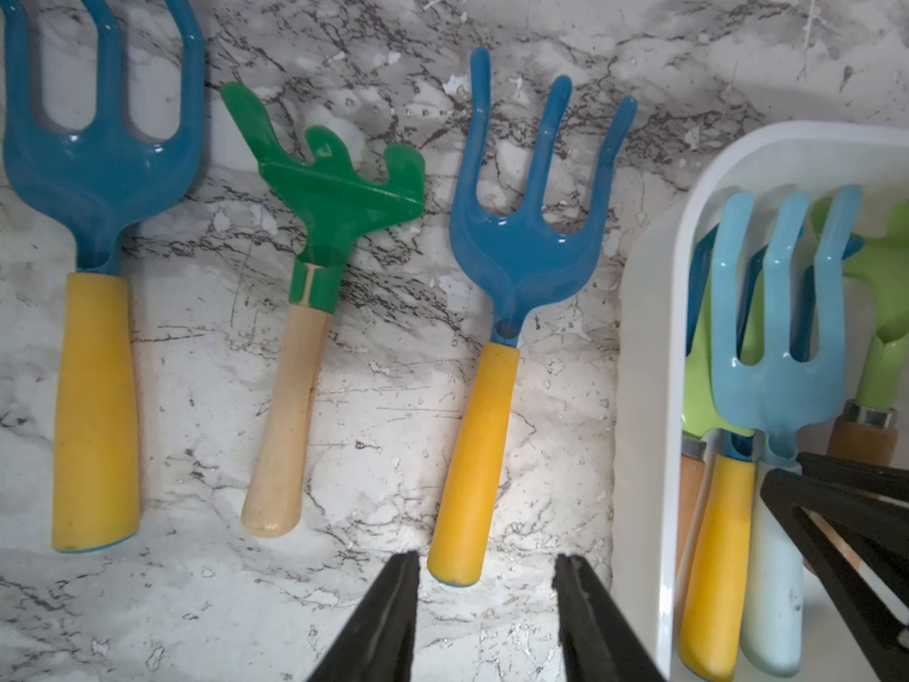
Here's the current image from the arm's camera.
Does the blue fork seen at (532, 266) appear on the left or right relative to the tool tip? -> Right
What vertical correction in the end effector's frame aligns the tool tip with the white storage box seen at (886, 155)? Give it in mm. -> Up 84 mm
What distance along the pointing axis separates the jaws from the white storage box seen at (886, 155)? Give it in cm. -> 9.6 cm
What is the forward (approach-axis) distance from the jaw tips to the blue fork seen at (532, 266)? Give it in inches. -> 4.6 in
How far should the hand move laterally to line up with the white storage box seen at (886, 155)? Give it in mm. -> Right 148 mm
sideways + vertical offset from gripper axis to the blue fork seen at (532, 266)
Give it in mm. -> Right 22 mm; up 40 mm
